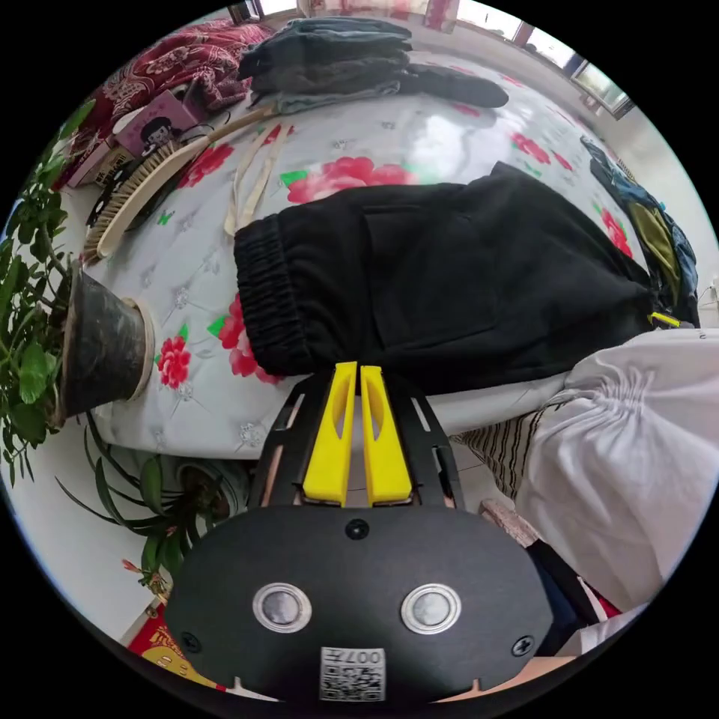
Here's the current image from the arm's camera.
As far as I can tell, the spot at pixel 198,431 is 29 centimetres from the camera.
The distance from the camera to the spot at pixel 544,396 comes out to 30 centimetres.
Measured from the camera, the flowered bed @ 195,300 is 30 centimetres away.
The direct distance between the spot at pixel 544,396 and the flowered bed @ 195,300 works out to 65 centimetres.
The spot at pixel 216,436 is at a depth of 29 centimetres.
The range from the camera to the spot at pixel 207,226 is 29 centimetres.
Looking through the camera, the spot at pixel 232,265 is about 30 centimetres away.
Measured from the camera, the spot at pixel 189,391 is 29 centimetres away.
